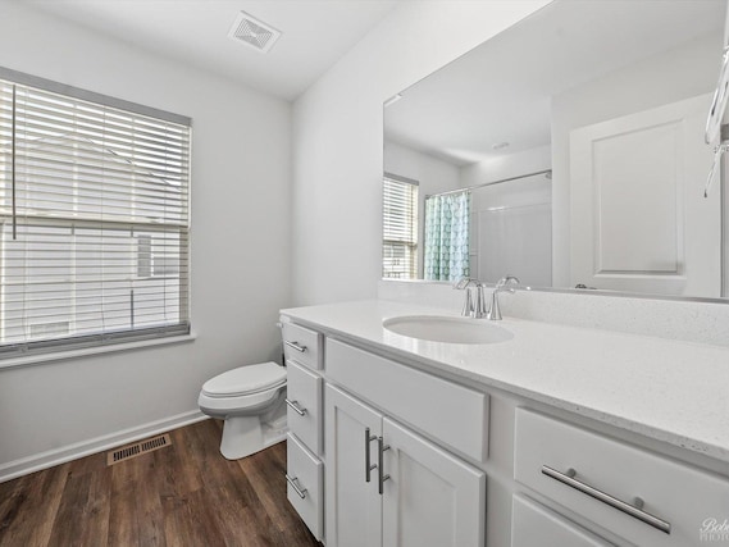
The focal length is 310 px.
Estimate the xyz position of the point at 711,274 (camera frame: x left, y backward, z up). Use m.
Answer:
(-0.90, -0.80, 0.00)

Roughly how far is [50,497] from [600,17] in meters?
2.93

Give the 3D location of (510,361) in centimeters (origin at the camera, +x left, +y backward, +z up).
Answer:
(-32, -68, -19)

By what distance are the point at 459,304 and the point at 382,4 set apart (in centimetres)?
160

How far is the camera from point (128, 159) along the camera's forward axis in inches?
77.6

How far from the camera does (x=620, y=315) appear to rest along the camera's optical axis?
0.92 metres

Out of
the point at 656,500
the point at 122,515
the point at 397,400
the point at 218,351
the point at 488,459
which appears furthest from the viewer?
the point at 218,351

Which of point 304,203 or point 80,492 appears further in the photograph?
point 304,203

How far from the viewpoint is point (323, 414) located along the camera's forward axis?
112 centimetres

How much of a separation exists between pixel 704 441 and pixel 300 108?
2756 mm

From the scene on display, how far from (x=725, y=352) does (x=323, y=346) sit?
1.07 metres

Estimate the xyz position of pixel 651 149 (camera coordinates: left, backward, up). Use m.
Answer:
(-0.81, -0.88, 0.35)

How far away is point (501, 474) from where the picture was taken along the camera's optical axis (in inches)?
23.7

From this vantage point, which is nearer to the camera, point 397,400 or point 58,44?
point 397,400

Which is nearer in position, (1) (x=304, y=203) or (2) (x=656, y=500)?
(2) (x=656, y=500)

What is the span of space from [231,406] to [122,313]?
958mm

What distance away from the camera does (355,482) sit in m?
0.97

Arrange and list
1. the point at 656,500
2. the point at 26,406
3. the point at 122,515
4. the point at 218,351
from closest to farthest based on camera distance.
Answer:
the point at 656,500, the point at 122,515, the point at 26,406, the point at 218,351

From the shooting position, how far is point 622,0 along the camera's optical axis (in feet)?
2.99

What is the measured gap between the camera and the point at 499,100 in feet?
4.08

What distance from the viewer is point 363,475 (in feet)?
3.07

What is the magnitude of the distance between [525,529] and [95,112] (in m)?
2.67

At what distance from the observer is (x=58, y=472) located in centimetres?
169
